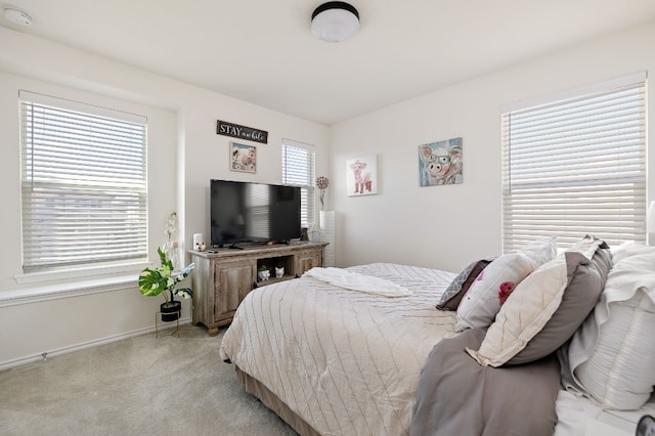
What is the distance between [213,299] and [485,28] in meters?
3.36

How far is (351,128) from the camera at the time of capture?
170 inches

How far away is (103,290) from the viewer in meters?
2.76

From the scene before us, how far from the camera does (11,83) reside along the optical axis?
2.49 m

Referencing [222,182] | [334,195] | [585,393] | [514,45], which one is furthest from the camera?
[334,195]

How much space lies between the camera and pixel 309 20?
2168mm

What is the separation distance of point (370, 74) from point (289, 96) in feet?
3.55

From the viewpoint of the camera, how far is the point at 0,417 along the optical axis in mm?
1756

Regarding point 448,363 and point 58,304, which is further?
point 58,304

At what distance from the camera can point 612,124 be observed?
7.68 feet

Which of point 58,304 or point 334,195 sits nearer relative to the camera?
point 58,304

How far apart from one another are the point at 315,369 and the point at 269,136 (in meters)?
3.22

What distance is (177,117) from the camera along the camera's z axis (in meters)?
3.39

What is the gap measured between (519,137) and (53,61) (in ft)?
13.8

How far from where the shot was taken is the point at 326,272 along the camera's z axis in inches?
87.3

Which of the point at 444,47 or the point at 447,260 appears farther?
the point at 447,260

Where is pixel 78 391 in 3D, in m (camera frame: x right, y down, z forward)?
(-1.72, 1.20, 2.01)

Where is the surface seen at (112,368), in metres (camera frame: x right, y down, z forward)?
(-1.72, 1.20, 2.31)

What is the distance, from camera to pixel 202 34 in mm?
2318

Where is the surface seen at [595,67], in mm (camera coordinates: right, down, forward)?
(2198, -1240, 2383)

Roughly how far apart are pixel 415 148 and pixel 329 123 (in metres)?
1.58

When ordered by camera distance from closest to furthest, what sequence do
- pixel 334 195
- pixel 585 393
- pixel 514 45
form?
1. pixel 585 393
2. pixel 514 45
3. pixel 334 195

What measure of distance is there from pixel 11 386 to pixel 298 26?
11.0ft
